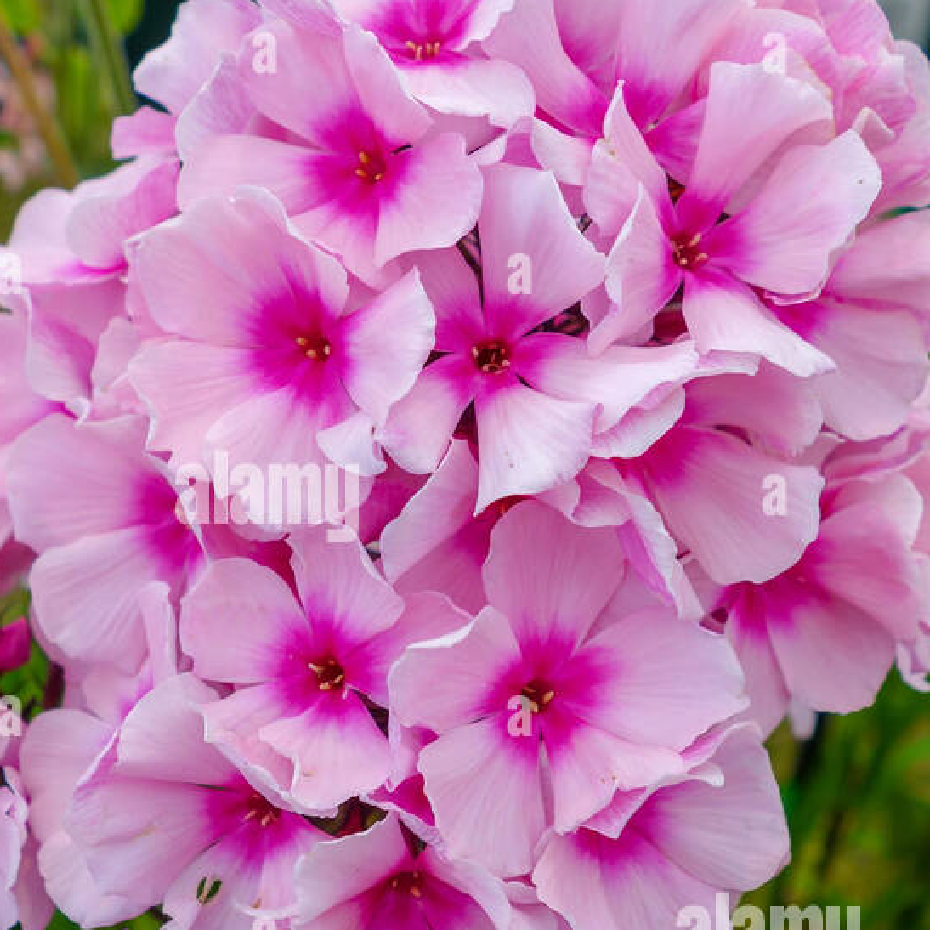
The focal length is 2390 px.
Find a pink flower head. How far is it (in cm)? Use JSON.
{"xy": [555, 692], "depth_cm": 25.4}
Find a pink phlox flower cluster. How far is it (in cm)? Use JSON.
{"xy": [357, 499], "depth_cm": 24.8}
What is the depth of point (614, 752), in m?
0.249
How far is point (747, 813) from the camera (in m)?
0.251
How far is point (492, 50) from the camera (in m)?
0.256
